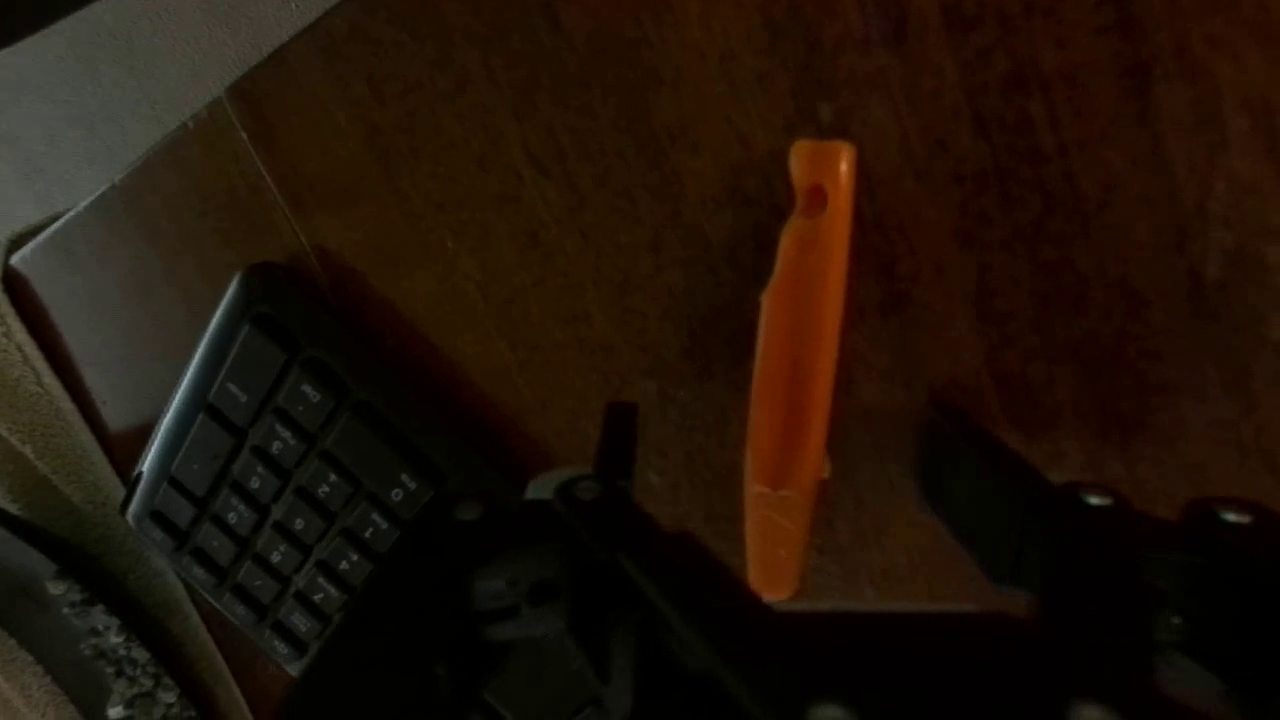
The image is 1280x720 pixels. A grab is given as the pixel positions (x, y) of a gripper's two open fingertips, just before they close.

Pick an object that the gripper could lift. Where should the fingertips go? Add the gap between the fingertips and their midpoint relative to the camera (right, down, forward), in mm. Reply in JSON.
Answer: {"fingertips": [[716, 357], [886, 383]], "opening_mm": 39, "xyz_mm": [35, 2, 166]}

